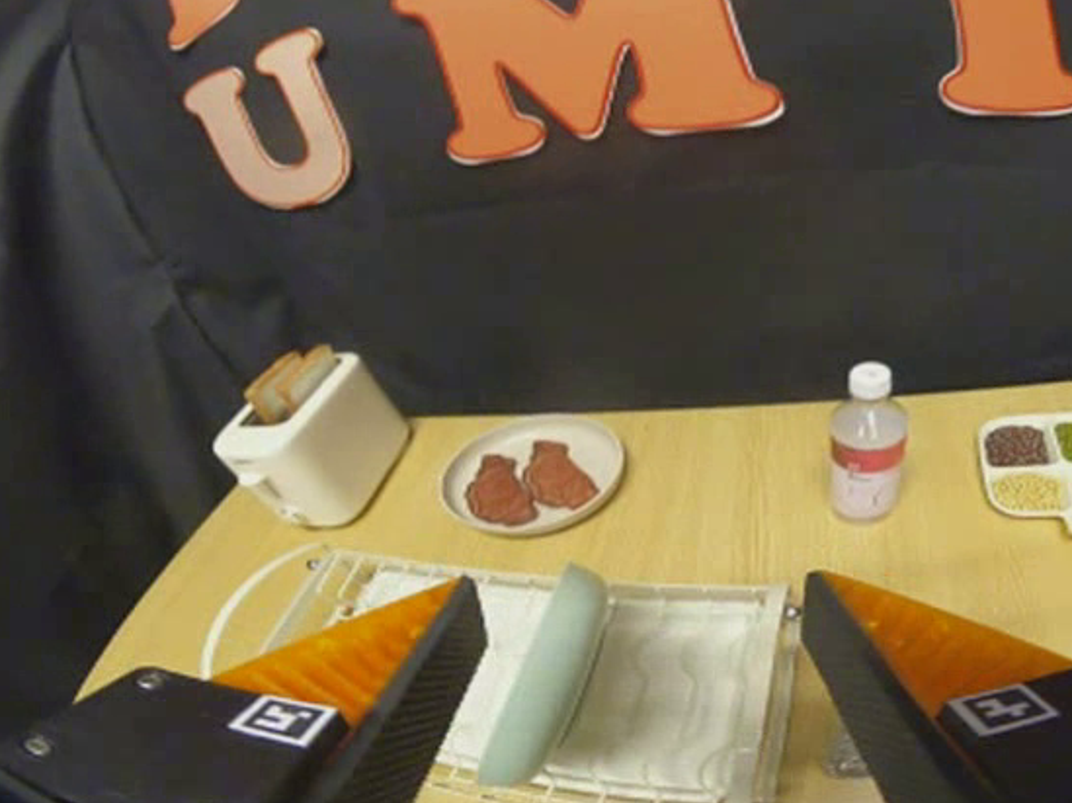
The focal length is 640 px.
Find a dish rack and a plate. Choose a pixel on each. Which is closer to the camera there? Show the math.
Dish rack: pixel (668, 749), depth ≈ 37.0 cm
Plate: pixel (590, 442), depth ≈ 69.1 cm
Comparison: 37.0 < 69.1
Closer: dish rack
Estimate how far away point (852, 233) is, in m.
0.60
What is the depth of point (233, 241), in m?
0.84
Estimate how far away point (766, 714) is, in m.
0.37
